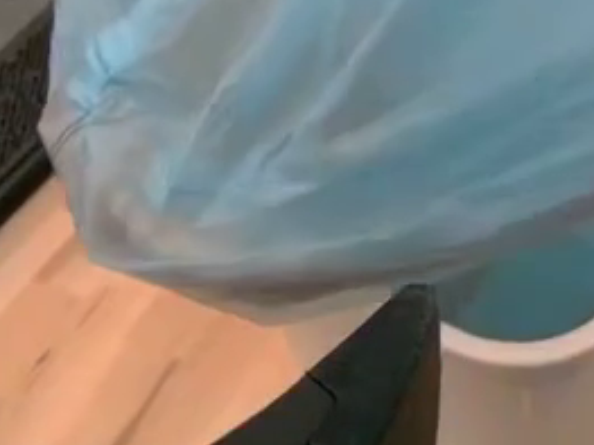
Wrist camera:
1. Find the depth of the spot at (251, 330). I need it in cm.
48.9 cm.
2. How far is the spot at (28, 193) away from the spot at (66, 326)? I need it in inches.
5.0 in.
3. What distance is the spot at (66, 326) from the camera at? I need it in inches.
20.6 in.
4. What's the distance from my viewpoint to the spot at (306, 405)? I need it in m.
0.070 m.
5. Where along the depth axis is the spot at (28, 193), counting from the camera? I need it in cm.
59.7 cm.
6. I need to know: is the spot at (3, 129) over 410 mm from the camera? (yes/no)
Yes.
